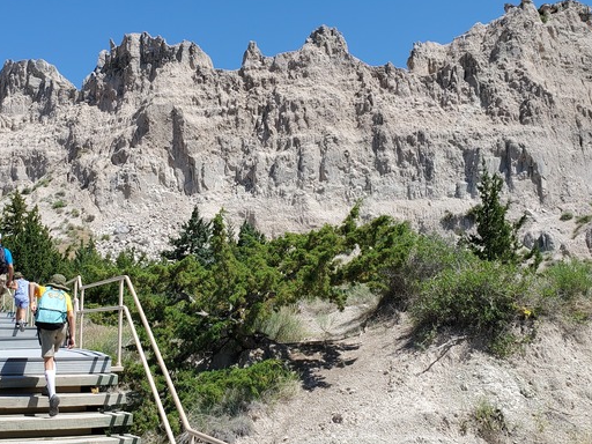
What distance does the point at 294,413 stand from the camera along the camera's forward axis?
1016 cm

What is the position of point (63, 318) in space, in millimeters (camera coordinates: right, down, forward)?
(-2605, 1081, 6689)

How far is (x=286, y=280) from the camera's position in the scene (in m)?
11.2

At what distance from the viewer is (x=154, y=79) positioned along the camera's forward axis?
66.2 metres

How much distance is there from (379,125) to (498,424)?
175 feet

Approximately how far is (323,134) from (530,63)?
78.1ft

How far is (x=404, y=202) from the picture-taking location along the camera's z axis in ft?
187

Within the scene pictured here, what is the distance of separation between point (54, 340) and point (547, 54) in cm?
7074

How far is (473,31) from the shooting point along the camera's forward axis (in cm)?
7020

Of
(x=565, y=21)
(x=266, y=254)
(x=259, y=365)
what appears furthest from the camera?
(x=565, y=21)

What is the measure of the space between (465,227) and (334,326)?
4224 cm

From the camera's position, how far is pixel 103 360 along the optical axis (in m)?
7.15

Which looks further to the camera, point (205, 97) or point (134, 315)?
point (205, 97)

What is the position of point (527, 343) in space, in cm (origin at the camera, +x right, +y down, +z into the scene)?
(389, 206, 1071)

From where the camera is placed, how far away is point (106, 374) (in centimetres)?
693

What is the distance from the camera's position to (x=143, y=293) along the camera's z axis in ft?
37.1

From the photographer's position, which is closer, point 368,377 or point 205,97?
point 368,377

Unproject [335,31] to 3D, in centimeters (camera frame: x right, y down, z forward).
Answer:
(435, -2105, 6828)

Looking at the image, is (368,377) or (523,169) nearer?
(368,377)

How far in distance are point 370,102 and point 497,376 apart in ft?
178

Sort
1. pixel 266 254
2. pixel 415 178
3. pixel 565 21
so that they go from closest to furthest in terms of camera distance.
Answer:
pixel 266 254 < pixel 415 178 < pixel 565 21

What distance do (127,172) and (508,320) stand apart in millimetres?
51218

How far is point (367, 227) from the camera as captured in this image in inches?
452
